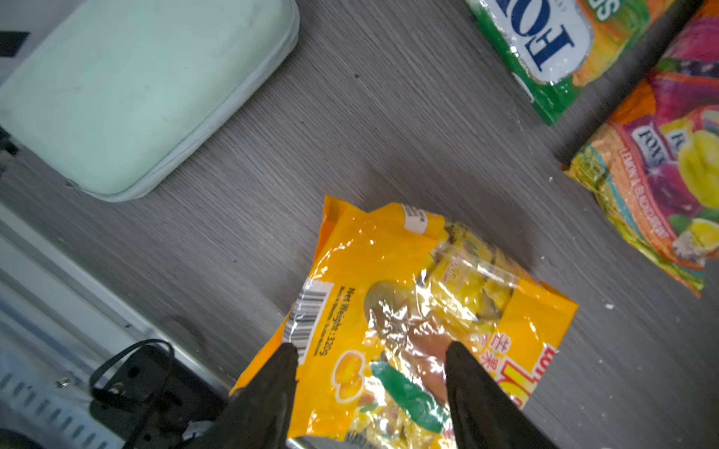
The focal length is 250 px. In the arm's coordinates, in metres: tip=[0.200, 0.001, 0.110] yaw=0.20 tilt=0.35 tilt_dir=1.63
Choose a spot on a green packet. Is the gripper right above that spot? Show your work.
Green packet: at (545, 51)
Where the gripper would land: (362, 305)
Error right in the picture: about 0.112 m
Error up in the picture: about 0.135 m
Picture right, in the arm's axes = (cos(yaw), sin(yaw)) = (cos(0.20), sin(0.20)) = (0.980, 0.199)
Picture up, in the arm's axes = (-sin(yaw), cos(yaw)) = (-0.199, 0.980)
Move = error right * picture right + error up * picture up = 0.112 * (0.980, 0.199) + 0.135 * (-0.199, 0.980) = (0.083, 0.155) m
Goal = tip + move = (0.200, 0.001) + (0.083, 0.155) = (0.283, 0.156) m
Distance to move = sqrt(0.083^2 + 0.155^2) = 0.176 m
Lined up (within 0.02 m)? 0.176 >= 0.02, so no
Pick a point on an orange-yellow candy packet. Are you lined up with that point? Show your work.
Orange-yellow candy packet: at (389, 264)
Where the gripper would land: (362, 305)
Error right in the picture: about 0.015 m
Error up in the picture: about 0.022 m
Picture right, in the arm's axes = (cos(yaw), sin(yaw)) = (cos(0.20), sin(0.20)) = (0.980, 0.199)
Picture up, in the arm's axes = (-sin(yaw), cos(yaw)) = (-0.199, 0.980)
Move = error right * picture right + error up * picture up = 0.015 * (0.980, 0.199) + 0.022 * (-0.199, 0.980) = (0.010, 0.025) m
Goal = tip + move = (0.200, 0.001) + (0.010, 0.025) = (0.210, 0.026) m
Distance to move = sqrt(0.010^2 + 0.025^2) = 0.027 m
Lined up (within 0.02 m)? 0.027 >= 0.02, so no
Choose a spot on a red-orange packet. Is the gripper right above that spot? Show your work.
Red-orange packet: at (661, 183)
Where the gripper would land: (362, 305)
Error right in the picture: about 0.197 m
Error up in the picture: about 0.061 m
Picture right, in the arm's axes = (cos(yaw), sin(yaw)) = (cos(0.20), sin(0.20)) = (0.980, 0.199)
Picture up, in the arm's axes = (-sin(yaw), cos(yaw)) = (-0.199, 0.980)
Move = error right * picture right + error up * picture up = 0.197 * (0.980, 0.199) + 0.061 * (-0.199, 0.980) = (0.181, 0.099) m
Goal = tip + move = (0.200, 0.001) + (0.181, 0.099) = (0.381, 0.100) m
Distance to move = sqrt(0.181^2 + 0.099^2) = 0.206 m
Lined up (within 0.02 m)? 0.206 >= 0.02, so no
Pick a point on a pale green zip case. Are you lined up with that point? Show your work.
Pale green zip case: at (136, 89)
Where the gripper would land: (362, 305)
Error right in the picture: about -0.124 m
Error up in the picture: about 0.110 m
Picture right, in the arm's axes = (cos(yaw), sin(yaw)) = (cos(0.20), sin(0.20)) = (0.980, 0.199)
Picture up, in the arm's axes = (-sin(yaw), cos(yaw)) = (-0.199, 0.980)
Move = error right * picture right + error up * picture up = -0.124 * (0.980, 0.199) + 0.110 * (-0.199, 0.980) = (-0.143, 0.083) m
Goal = tip + move = (0.200, 0.001) + (-0.143, 0.083) = (0.057, 0.084) m
Distance to move = sqrt((-0.143)^2 + 0.083^2) = 0.165 m
Lined up (within 0.02 m)? 0.165 >= 0.02, so no
